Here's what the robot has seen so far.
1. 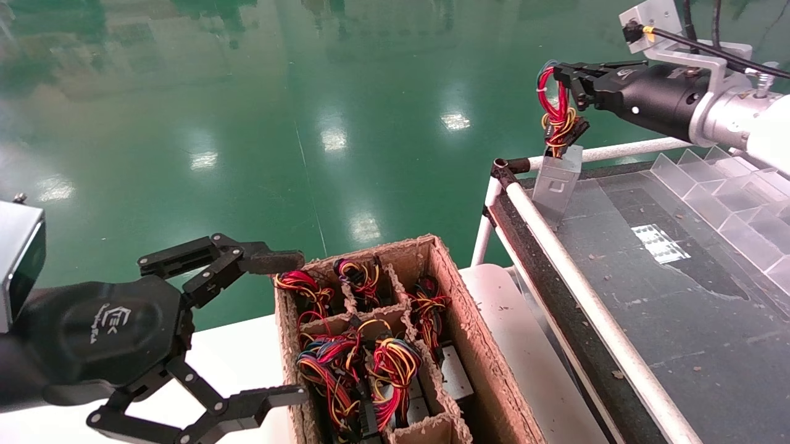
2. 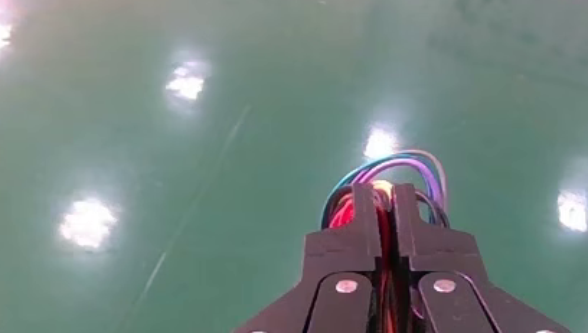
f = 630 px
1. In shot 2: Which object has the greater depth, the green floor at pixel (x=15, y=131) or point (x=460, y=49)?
point (x=460, y=49)
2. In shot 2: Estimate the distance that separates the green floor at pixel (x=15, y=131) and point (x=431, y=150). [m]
1.38
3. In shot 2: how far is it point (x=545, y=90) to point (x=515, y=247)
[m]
1.22
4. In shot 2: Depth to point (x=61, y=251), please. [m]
1.62
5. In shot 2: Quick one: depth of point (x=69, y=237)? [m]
1.66
